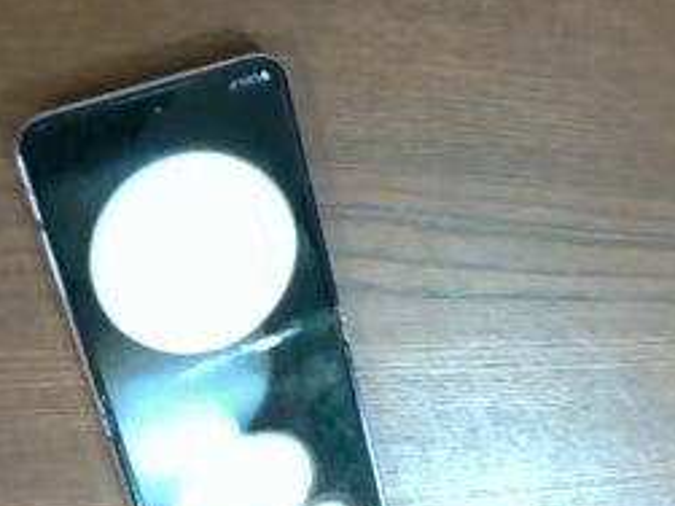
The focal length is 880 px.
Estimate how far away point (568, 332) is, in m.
0.296
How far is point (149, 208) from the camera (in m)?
0.229
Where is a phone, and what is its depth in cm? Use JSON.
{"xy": [160, 165], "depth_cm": 22.9}
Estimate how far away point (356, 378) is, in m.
0.266
